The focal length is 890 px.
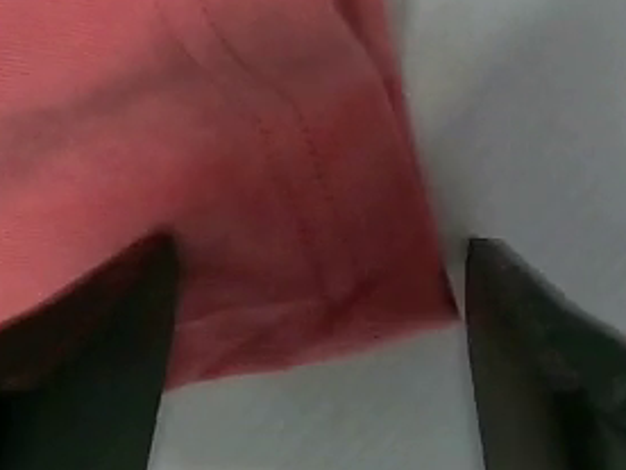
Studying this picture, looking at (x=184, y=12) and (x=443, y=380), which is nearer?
(x=184, y=12)

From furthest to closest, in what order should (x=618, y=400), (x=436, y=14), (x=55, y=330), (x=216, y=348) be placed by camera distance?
(x=216, y=348) → (x=436, y=14) → (x=55, y=330) → (x=618, y=400)

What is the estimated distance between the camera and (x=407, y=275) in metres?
0.152

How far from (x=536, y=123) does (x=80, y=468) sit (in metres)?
0.086

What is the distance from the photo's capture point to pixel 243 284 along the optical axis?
0.501 ft

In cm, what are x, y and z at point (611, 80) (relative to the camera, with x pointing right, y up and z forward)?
(4.8, 2.5, 14.0)

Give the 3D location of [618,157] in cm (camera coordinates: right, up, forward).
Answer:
(5.1, 1.3, 14.5)

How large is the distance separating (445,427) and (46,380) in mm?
91

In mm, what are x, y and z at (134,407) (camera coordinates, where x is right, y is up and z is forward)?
(-25, -24, 128)

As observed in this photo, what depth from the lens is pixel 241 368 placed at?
0.523ft

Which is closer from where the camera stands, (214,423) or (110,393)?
(110,393)

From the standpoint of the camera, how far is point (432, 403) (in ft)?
0.535

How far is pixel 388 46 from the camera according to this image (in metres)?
0.138

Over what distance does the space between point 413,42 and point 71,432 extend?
0.077 meters

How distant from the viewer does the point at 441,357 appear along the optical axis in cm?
15.9

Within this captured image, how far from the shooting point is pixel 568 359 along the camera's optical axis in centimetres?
9.2

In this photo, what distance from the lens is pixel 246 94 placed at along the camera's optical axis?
141 millimetres

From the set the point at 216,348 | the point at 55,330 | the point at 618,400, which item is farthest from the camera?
the point at 216,348

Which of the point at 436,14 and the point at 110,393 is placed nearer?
the point at 110,393

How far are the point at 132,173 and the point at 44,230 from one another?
0.061 feet

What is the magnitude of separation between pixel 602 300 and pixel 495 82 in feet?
0.145

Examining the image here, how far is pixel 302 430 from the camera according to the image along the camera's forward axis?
16.5 cm

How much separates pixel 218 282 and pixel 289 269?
0.012m
